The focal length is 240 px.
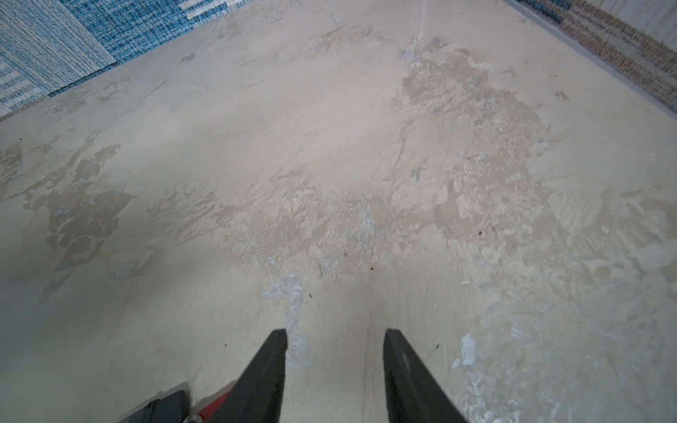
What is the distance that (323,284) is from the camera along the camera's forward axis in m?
0.18

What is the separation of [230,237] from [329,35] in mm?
260

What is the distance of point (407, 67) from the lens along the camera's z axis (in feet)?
0.82

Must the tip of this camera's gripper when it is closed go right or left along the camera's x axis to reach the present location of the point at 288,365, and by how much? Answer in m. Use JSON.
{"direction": "left", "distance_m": 0.032}

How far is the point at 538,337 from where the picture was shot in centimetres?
13.9

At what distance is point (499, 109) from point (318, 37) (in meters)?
0.23

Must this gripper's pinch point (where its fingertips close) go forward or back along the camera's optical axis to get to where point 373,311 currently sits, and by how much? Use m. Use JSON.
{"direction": "forward", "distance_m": 0.067}

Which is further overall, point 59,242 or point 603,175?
point 59,242

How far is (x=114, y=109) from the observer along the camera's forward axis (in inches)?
13.10

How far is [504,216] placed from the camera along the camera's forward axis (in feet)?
0.56

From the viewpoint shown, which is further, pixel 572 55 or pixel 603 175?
pixel 572 55

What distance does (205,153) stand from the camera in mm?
259

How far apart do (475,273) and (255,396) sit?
0.15 m

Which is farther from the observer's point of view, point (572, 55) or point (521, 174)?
point (572, 55)

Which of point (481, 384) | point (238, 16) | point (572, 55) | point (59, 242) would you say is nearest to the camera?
point (481, 384)

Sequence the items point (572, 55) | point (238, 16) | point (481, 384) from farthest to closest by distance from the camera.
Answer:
1. point (238, 16)
2. point (572, 55)
3. point (481, 384)

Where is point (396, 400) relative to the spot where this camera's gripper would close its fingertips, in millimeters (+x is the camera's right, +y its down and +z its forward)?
(20, 10, -15)

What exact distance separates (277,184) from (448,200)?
0.15 m

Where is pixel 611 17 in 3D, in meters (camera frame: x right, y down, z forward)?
(0.283, -0.183, 0.241)

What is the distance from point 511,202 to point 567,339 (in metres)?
0.08

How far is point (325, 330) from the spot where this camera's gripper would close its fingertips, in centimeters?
7.4

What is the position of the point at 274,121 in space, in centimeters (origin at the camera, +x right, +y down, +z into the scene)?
(-6.6, -9.0, 25.8)

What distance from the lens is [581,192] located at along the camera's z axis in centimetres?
16.6

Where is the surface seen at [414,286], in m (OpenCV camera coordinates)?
(0.055, 0.049, 0.164)

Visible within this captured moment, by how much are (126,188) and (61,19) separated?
314mm

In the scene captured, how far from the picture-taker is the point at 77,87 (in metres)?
0.38

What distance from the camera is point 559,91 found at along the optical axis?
0.20 m
